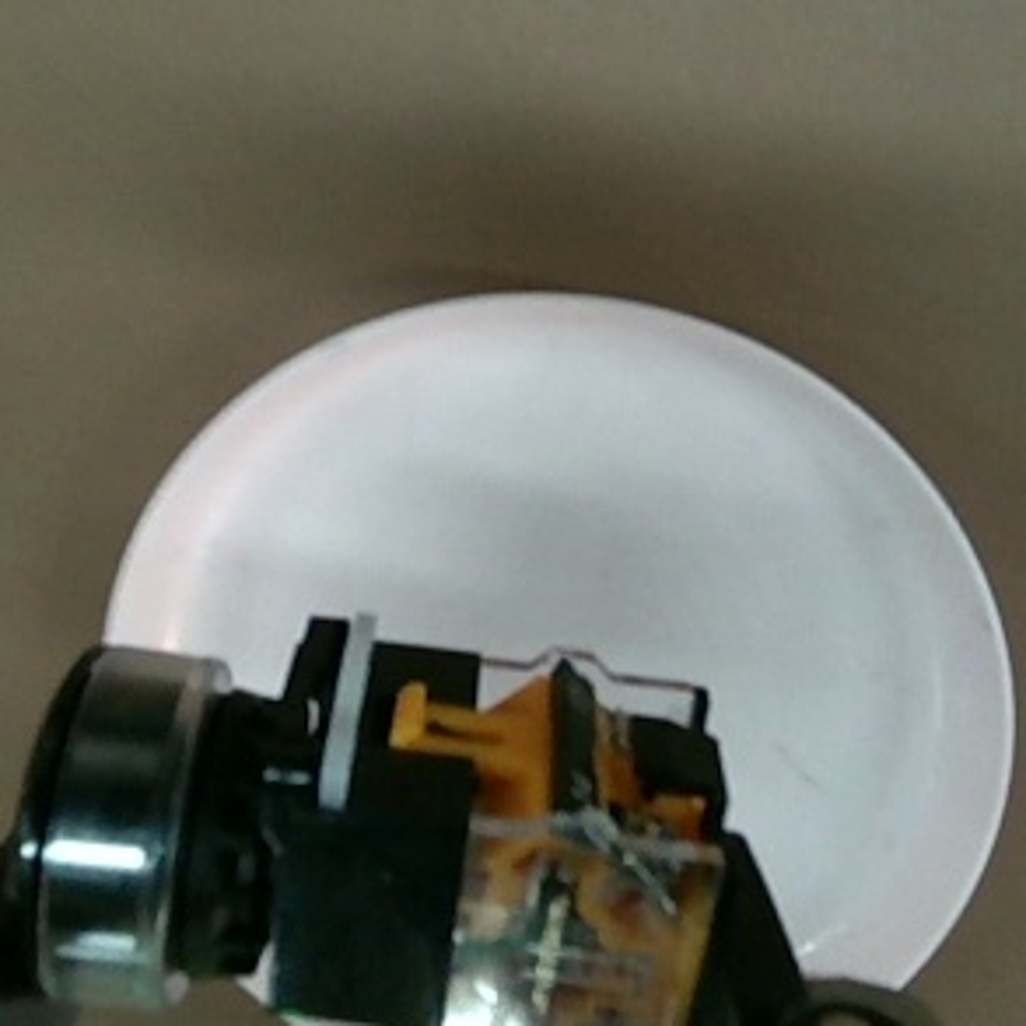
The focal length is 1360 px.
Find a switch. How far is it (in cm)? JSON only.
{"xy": [470, 866], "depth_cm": 12.2}
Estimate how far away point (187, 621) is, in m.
0.294
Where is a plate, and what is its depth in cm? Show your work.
Pixel: (681, 502)
Edge pixels: (236, 400), (1010, 762)
Span in the image = √((1010 - 236)² + (762 - 400)²) = 854 px
Physical span ≈ 16.7 cm
Distance = focal length × physical span / span in the image = 1360 × 16.7 / 854 = 26.6 cm
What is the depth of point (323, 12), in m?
0.261
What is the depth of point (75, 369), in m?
0.287
